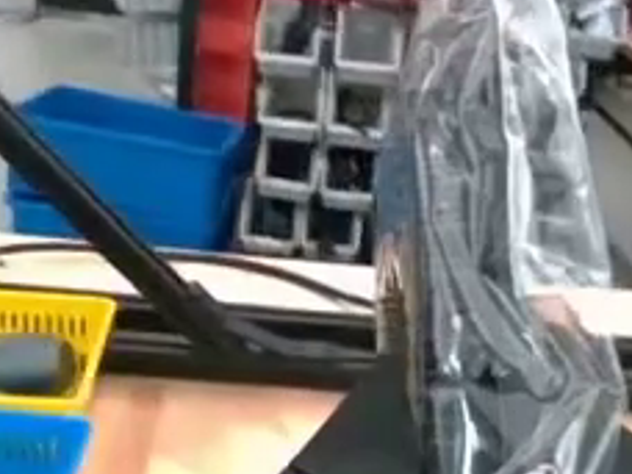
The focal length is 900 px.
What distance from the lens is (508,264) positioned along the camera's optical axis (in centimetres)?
8.4

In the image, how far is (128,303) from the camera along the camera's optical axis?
2.067 feet

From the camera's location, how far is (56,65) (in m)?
3.722

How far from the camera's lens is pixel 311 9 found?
2.262 metres

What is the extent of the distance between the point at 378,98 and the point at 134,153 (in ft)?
2.094

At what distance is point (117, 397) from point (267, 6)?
1869mm

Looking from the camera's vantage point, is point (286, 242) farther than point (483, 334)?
Yes

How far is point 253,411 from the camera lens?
22.39 inches

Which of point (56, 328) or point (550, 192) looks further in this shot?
point (56, 328)

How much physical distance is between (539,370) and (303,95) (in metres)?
2.271

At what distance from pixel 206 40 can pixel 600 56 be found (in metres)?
1.111

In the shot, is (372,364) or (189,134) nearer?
(372,364)

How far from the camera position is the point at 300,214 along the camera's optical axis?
7.971 feet

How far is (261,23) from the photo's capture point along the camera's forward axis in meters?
2.319

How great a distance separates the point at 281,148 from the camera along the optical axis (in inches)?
94.17

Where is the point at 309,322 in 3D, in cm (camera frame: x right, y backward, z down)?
(-0.4, -63.5, 6.1)

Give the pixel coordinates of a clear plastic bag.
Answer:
[500,209]

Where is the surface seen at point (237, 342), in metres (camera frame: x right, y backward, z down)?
(-0.051, -0.588, 0.069)
